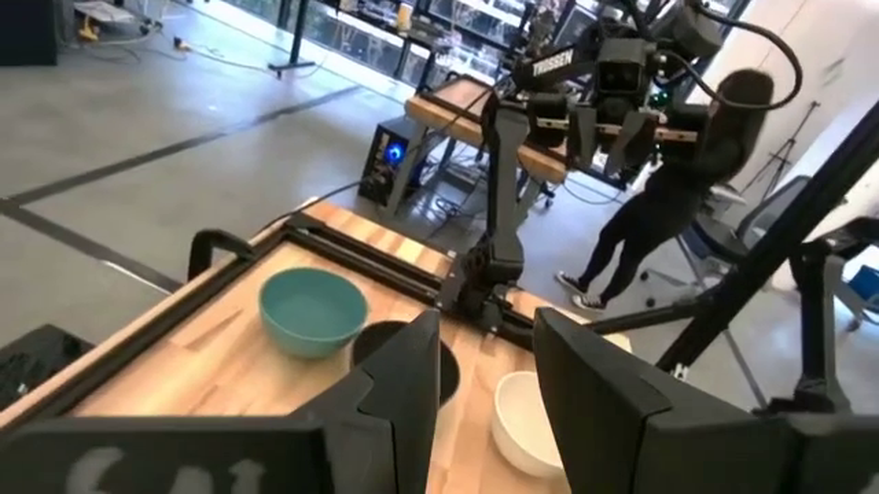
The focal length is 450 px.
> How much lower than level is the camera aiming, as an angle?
about 30°
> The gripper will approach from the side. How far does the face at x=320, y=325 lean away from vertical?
about 69°
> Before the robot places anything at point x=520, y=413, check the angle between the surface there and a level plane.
about 42°
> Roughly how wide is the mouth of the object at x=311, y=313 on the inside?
about 0.14 metres
